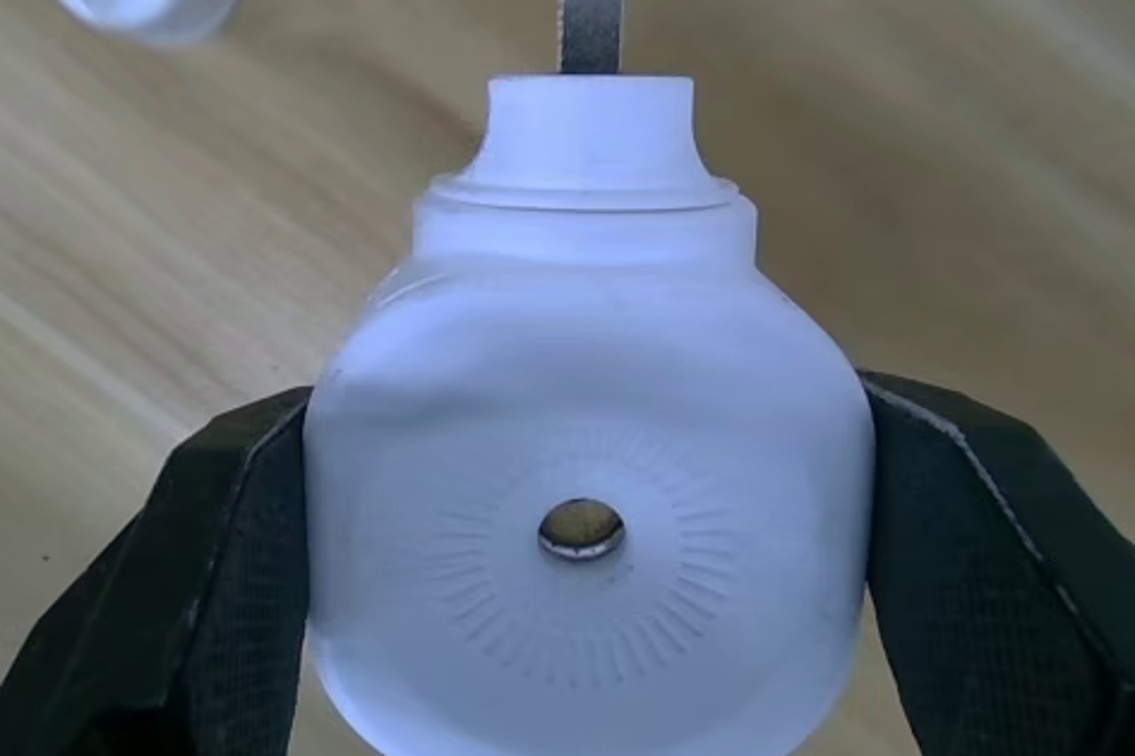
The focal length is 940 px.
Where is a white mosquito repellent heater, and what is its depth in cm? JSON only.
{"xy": [584, 531], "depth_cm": 9.2}
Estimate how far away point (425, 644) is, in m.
0.090
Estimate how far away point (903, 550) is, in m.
0.087
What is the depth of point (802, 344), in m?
0.087
